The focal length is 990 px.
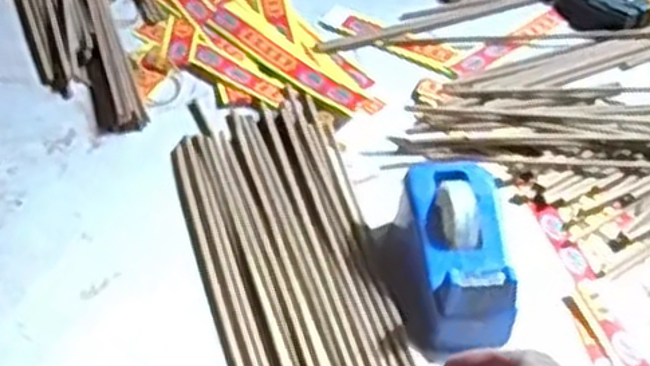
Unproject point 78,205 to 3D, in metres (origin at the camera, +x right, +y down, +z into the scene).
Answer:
(-0.153, 0.014, 0.610)

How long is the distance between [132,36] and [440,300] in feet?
1.070

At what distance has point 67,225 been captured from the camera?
59.7 centimetres

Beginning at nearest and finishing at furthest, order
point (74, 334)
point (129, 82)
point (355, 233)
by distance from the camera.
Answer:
point (74, 334), point (355, 233), point (129, 82)

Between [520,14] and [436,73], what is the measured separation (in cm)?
11.0

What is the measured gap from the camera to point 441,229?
1.832 feet

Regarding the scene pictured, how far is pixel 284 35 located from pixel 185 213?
0.188 meters

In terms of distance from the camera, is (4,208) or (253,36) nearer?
(4,208)

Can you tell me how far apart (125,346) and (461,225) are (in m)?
0.196

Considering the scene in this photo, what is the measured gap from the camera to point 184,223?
23.75 inches

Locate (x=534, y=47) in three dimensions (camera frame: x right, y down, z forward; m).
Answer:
(0.160, -0.104, 0.754)

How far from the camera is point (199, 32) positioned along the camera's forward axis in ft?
2.401

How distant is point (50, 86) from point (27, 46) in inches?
1.85

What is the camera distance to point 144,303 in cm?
55.7

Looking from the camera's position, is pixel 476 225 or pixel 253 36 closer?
pixel 476 225

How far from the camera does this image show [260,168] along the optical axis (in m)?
0.636

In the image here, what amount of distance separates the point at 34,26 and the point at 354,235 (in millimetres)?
300

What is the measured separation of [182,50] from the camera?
71.7 centimetres

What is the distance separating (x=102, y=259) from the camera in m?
0.578

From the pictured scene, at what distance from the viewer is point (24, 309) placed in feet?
1.802

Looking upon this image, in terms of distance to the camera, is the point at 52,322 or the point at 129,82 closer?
the point at 52,322

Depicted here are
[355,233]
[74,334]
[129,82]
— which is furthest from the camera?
[129,82]

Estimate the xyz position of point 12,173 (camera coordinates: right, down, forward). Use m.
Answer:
(-0.198, -0.006, 0.623)
